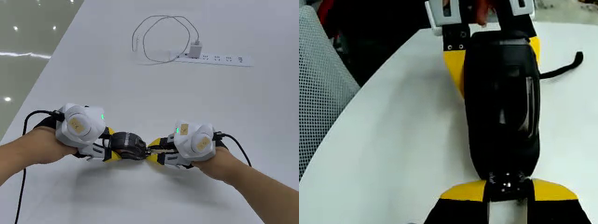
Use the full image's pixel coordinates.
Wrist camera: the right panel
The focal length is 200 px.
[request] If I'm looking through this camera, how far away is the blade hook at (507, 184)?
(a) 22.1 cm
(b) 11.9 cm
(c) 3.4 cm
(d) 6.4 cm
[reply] (b)
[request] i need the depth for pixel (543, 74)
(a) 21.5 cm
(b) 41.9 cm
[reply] (a)
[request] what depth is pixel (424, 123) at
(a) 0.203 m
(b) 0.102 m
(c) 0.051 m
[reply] (a)
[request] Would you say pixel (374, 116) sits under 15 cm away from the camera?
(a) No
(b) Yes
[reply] (a)
